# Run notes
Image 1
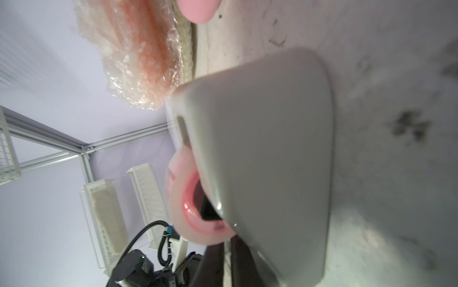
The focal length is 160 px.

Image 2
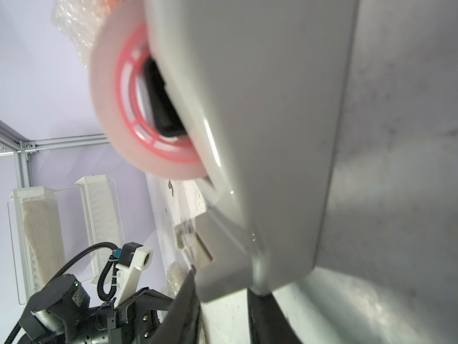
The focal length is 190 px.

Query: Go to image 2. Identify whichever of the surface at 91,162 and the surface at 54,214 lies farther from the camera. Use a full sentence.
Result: Comparing the surface at 54,214 and the surface at 91,162, the more distant object is the surface at 91,162.
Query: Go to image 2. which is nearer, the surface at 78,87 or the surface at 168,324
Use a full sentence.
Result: Of the surface at 78,87 and the surface at 168,324, the lower depth value goes to the surface at 168,324.
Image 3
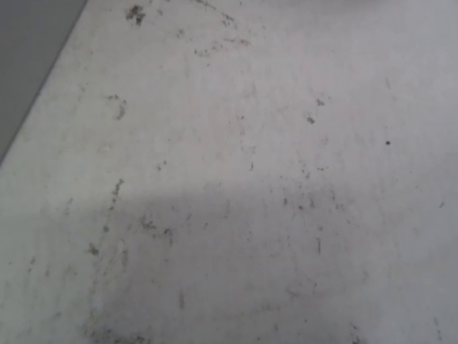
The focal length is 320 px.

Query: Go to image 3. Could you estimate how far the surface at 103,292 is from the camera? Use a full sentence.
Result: The distance from the camera to the surface at 103,292 is 10.8 centimetres.
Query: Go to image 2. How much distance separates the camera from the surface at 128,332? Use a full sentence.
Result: The surface at 128,332 appears at a camera distance of 29.2 centimetres.
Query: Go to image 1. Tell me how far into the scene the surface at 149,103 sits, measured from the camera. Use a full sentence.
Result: The distance between the lens and the surface at 149,103 is 17.1 centimetres.
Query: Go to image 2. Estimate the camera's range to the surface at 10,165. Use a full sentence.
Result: The scene depth at the surface at 10,165 is 64.5 centimetres.
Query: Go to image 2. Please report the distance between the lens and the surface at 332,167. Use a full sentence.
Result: Relative to the camera, the surface at 332,167 sits at a depth of 6.4 centimetres.
